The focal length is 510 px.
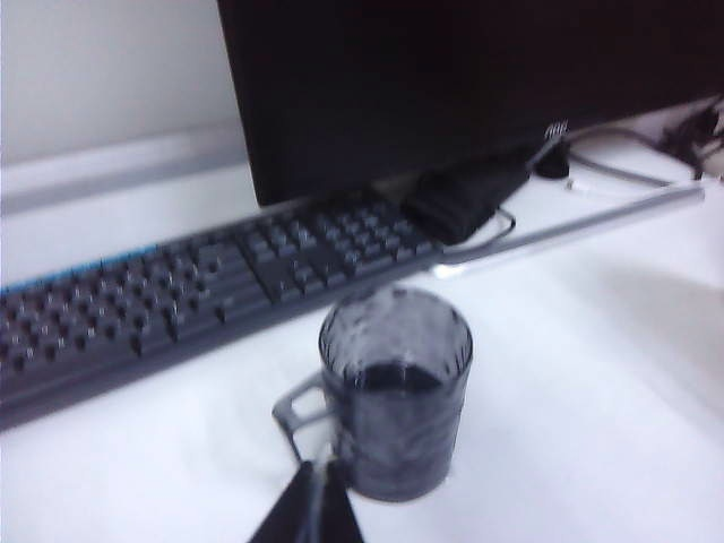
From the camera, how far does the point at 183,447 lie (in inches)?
12.43

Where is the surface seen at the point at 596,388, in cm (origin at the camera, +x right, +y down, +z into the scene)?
(15.0, 7.7, 34.4)

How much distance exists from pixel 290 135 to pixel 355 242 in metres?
0.114

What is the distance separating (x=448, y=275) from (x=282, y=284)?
14.0 centimetres

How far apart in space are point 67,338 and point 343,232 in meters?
0.222

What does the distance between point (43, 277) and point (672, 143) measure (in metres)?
0.689

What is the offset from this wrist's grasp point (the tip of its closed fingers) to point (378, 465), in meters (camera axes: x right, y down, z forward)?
(0.013, 0.062, 0.172)

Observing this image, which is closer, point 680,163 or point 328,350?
point 328,350

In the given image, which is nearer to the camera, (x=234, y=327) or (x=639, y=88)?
(x=234, y=327)

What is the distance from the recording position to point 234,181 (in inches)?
18.00

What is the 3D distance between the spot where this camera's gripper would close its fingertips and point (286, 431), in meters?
0.240

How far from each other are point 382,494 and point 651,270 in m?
0.303

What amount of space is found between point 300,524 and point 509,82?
39.8 centimetres

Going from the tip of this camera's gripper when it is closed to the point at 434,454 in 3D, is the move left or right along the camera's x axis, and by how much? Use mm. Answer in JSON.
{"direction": "right", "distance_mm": 42}

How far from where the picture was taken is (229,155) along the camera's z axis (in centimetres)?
44.3

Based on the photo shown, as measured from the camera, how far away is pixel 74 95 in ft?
1.266

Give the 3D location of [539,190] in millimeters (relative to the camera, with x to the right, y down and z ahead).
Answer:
(174, -86, 536)

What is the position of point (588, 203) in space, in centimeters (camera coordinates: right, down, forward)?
(21.7, -7.0, 51.5)

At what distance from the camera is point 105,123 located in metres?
0.406

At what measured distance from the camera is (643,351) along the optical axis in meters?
0.368

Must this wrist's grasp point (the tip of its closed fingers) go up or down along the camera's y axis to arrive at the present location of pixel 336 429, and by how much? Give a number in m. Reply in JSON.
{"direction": "down", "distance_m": 0.045}

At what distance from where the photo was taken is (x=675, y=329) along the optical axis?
15.14 inches

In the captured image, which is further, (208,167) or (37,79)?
(208,167)

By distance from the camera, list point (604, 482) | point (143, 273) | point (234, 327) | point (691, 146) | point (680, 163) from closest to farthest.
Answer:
point (604, 482)
point (234, 327)
point (143, 273)
point (680, 163)
point (691, 146)

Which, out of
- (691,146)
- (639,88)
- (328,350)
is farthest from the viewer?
(691,146)

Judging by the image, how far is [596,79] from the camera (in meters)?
0.445

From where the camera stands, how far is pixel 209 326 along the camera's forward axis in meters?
0.364
